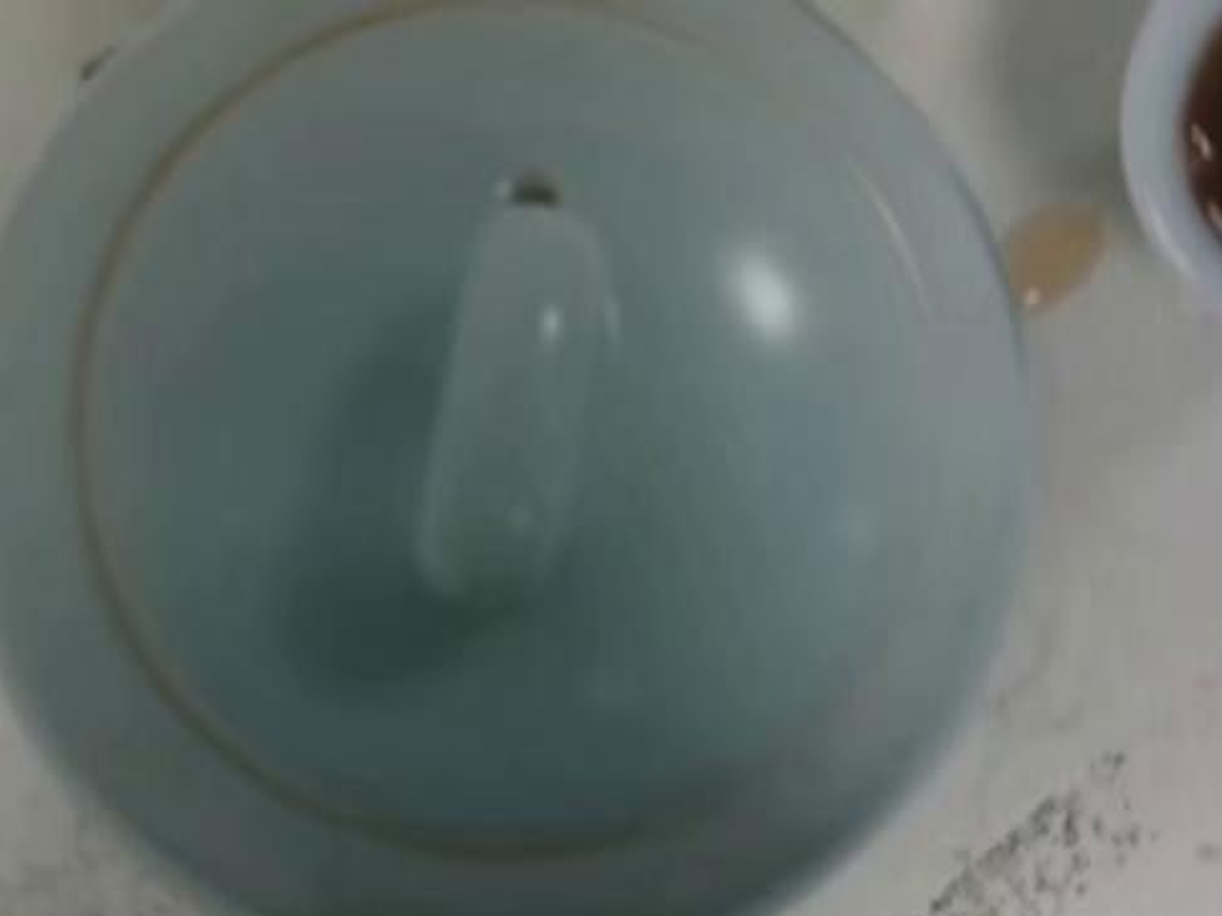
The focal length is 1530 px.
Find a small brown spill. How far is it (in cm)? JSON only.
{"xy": [1053, 249], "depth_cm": 22.1}
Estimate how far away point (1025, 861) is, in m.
0.226
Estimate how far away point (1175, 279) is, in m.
0.217
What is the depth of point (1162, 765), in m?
0.221
